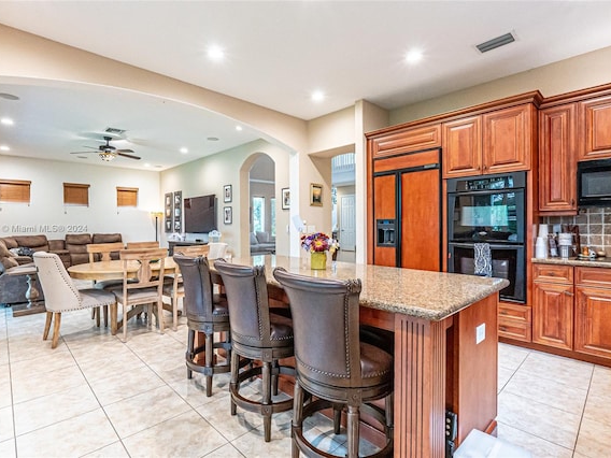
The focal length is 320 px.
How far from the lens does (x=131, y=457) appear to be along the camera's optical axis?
5.56ft

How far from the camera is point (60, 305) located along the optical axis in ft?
10.6

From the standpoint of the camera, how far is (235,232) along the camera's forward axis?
6862 millimetres

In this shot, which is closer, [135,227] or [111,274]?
[111,274]

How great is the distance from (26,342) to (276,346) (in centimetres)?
328

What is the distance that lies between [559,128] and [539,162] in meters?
0.35

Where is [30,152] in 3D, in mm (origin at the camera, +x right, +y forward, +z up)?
(-6198, 7052, 1733)

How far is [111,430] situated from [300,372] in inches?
52.0

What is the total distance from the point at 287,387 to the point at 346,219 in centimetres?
948

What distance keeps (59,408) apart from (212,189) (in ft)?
19.1

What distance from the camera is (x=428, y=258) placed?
374 cm

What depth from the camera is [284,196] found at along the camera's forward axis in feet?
19.4

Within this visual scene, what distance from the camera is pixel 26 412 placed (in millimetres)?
2091

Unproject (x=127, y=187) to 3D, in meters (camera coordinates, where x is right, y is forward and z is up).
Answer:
(-5.13, 9.10, 1.19)

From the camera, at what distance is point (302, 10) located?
2470mm

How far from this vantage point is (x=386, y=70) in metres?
3.51

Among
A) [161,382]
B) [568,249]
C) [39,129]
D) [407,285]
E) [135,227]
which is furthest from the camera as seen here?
[135,227]

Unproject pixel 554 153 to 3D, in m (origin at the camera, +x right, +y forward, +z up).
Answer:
(2.40, 3.21, 0.73)

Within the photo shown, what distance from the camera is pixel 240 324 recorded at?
190 centimetres

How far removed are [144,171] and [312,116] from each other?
21.6 feet

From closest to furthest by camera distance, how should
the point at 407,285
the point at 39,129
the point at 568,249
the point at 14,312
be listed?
the point at 407,285 → the point at 568,249 → the point at 14,312 → the point at 39,129

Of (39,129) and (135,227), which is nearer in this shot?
(39,129)

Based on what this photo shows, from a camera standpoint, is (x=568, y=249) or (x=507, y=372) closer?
(x=507, y=372)
